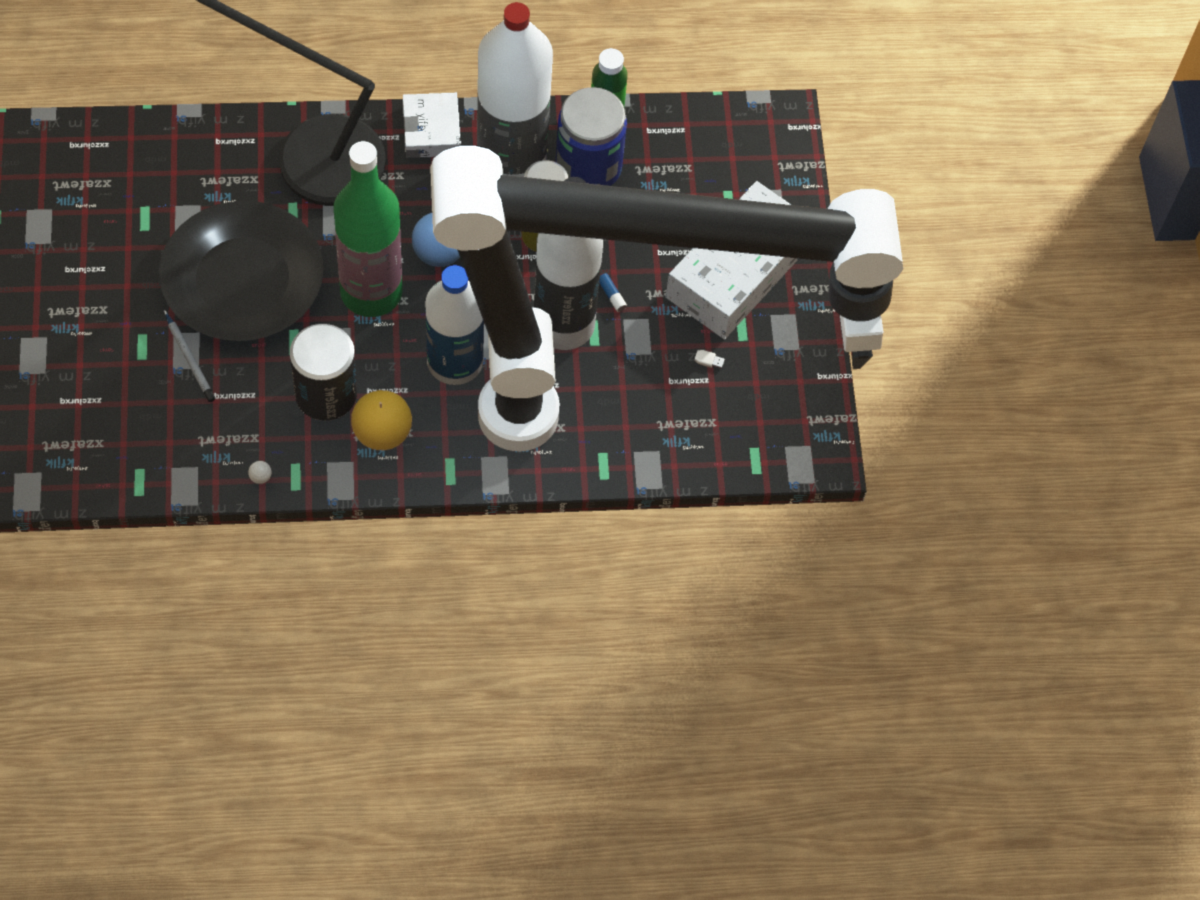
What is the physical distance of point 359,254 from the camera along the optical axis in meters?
2.901

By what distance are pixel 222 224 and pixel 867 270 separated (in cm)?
85.8

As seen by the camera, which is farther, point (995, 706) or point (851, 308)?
point (995, 706)

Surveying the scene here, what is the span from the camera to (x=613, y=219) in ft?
8.404

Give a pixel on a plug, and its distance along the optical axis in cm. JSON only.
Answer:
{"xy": [708, 359], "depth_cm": 301.7}

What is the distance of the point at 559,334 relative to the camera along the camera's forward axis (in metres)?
2.990

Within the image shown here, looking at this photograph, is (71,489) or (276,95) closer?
(71,489)

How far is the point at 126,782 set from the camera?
11.931 feet

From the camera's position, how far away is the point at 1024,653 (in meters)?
3.802

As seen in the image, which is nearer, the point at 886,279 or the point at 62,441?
the point at 886,279

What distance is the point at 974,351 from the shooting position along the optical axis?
159.00 inches

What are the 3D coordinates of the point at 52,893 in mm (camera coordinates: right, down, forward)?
(-782, 633, 3556)

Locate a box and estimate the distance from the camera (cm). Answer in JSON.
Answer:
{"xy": [430, 124], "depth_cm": 312.8}

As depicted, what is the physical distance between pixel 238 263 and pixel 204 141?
0.188 meters

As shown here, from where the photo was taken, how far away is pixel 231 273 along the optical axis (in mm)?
3042

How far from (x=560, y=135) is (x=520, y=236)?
13.6cm

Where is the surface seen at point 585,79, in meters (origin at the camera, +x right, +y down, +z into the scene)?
(-0.025, -0.631, 4.242)

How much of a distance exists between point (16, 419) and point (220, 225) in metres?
0.349

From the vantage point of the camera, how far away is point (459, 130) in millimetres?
3127
